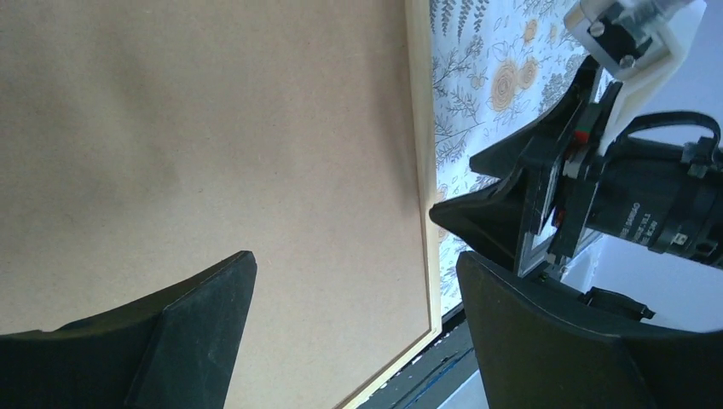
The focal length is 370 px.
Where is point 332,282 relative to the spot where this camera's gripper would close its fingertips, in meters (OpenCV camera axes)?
(-0.021, 0.036, 0.121)

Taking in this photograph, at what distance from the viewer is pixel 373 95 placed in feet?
0.766

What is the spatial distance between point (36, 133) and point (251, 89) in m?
0.088

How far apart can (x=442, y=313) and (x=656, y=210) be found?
255 millimetres

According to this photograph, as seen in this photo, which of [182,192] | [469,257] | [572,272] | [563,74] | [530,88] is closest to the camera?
[469,257]

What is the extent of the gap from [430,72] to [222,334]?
0.721 feet

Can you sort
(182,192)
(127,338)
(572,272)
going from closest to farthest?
(127,338)
(182,192)
(572,272)

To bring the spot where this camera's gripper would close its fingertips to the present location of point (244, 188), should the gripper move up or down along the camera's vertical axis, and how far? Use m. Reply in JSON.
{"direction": "up", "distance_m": 0.029}

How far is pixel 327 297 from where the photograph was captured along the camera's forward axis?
272 mm

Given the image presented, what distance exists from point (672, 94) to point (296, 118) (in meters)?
0.668

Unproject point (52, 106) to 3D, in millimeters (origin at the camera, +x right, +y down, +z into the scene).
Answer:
(-121, -40, 141)

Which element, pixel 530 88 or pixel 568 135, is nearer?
pixel 568 135

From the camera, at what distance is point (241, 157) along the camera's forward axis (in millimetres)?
192

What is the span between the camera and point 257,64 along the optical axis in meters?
0.182

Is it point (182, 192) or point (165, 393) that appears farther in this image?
point (182, 192)

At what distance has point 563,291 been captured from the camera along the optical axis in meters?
0.485

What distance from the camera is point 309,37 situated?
7.63 inches

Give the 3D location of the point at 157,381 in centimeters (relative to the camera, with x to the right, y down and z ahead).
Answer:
(-4.3, 3.6, 7.6)

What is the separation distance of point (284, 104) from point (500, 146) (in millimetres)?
172

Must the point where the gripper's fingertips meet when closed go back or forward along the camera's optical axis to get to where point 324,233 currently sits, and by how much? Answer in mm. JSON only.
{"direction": "forward", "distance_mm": 99}

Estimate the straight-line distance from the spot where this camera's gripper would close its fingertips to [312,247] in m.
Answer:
0.102

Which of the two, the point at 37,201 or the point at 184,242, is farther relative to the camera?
the point at 184,242

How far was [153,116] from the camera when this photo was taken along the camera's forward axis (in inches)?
6.42

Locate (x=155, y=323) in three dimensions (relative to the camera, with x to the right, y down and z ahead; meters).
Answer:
(-0.043, 0.024, 0.076)

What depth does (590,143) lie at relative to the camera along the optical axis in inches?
7.15

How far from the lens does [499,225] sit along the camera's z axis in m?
0.233

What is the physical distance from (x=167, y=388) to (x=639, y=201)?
0.718ft
